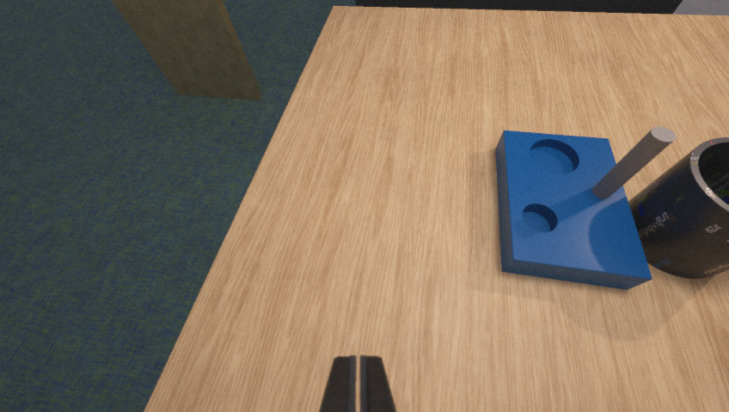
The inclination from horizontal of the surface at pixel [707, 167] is 90°.
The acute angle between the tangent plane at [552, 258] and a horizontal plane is 0°.
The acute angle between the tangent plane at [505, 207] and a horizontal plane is 88°.
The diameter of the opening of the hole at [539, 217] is 1 inch.
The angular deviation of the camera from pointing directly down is 32°.
